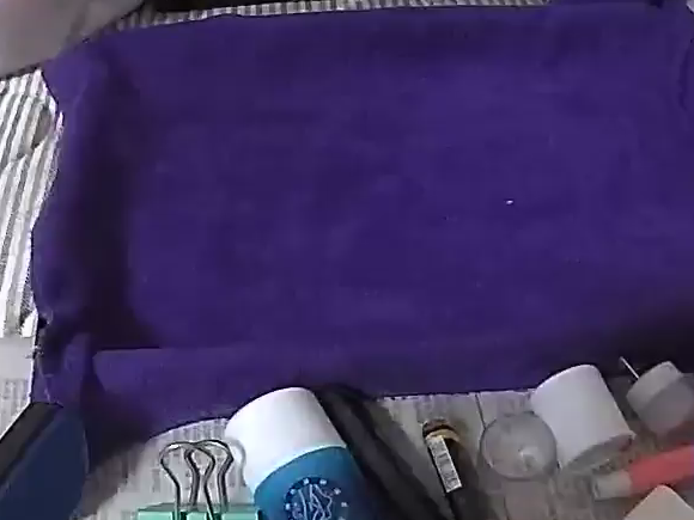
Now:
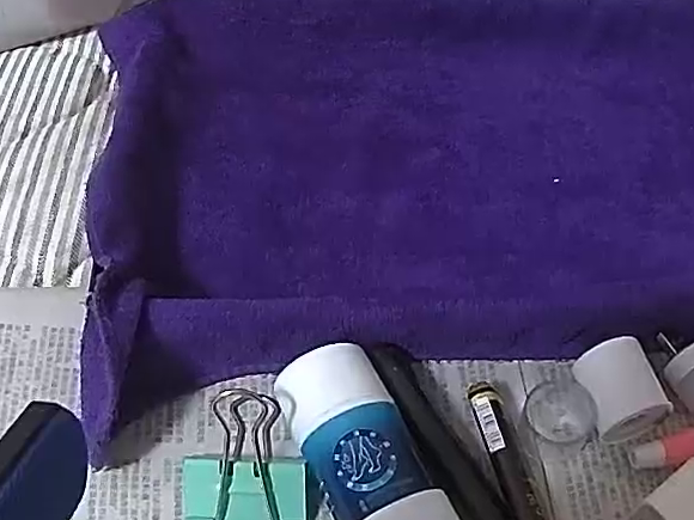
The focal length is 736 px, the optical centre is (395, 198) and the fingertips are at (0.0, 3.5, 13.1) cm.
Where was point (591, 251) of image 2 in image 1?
[552, 273]
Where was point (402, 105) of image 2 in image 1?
[353, 132]
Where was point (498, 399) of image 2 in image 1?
[454, 437]
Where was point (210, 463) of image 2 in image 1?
[164, 514]
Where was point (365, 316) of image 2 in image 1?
[320, 354]
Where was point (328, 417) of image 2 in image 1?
[277, 466]
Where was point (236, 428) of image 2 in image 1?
[190, 477]
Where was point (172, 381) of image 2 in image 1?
[126, 431]
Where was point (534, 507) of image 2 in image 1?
out of view
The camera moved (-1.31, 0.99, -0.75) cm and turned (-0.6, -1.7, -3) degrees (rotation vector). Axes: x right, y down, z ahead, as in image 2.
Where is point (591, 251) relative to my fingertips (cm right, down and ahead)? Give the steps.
Match in image 1: (552, 273)
Lens distortion: too large to triangulate
Depth ≈ 31.9 cm
Right of the camera ≈ 8.7 cm
Down from the camera ≈ 2.4 cm
From the fingertips = (right, down, depth) - fingertips = (8.7, 2.4, 31.9) - (0.0, 3.5, 13.1) = (8.7, -1.1, 18.8) cm
Between the fingers? no
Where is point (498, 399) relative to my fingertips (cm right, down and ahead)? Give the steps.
Match in image 1: (454, 437)
Lens distortion: small
Corrected for the turn = (454, 437) rotated by (0.6, 1.7, 3) degrees = (463, 432)
Shift in x = 463 - 498 = -35 px
Pixels from centre = 463 - 395 = 68 px
Depth = (focal length × move right - pixels from centre × move ahead) / shift = (736 × (-1.31) - 68 × (-0.75)) / (-35) = (-964.16 - (-51)) / (-35) = -913.16 / (-35) = 26.1 cm
Right of the camera ≈ 3.8 cm
Down from the camera ≈ 7.4 cm
From the fingertips = (right, down, depth) - fingertips = (3.8, 7.4, 26.1) - (0.0, 3.5, 13.1) = (3.8, 3.9, 13.0) cm
Between the fingers? no
